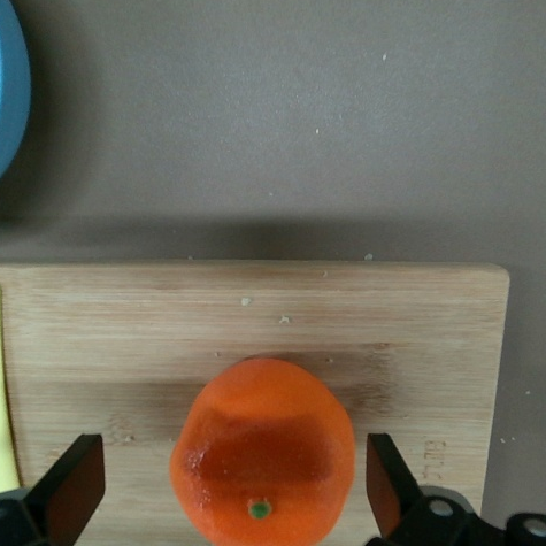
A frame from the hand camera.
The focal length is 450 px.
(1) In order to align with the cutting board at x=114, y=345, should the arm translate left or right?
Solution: left
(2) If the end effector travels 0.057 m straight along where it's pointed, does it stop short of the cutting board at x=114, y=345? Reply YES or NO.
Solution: NO
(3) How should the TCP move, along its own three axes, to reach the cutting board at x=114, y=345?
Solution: 0.060 m left, 0.026 m up and 0.045 m forward
